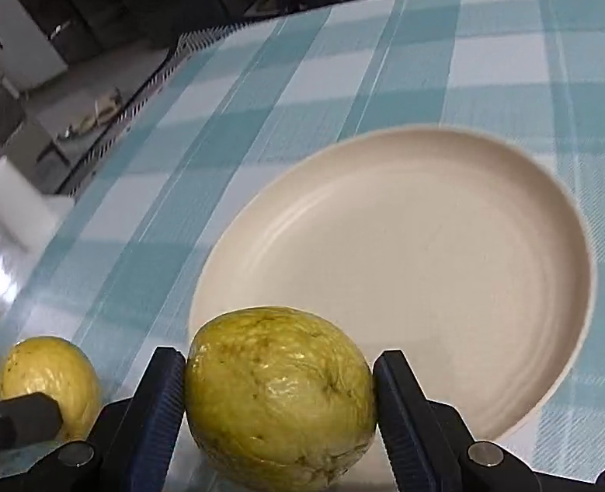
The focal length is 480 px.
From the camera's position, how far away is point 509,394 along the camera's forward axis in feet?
0.567

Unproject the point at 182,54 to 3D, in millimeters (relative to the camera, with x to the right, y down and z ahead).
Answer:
(-535, -868, 1997)

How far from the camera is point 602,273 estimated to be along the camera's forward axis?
0.193m

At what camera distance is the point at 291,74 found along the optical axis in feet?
1.415

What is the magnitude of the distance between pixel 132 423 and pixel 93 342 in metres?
0.246

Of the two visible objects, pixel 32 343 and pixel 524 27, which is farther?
pixel 524 27

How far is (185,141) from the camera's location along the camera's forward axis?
432mm

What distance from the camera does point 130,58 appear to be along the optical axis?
2.409m

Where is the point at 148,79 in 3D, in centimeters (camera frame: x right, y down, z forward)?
(-69.5, -76.1, 200.9)

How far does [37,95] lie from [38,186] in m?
1.838

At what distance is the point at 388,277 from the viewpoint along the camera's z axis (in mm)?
238

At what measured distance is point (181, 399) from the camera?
0.111 metres

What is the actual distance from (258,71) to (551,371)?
1.317 feet

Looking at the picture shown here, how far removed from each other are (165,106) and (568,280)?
45.5 cm

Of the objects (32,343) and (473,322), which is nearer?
(32,343)

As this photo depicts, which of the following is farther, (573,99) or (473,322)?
(573,99)

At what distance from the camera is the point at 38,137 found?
157.4 cm
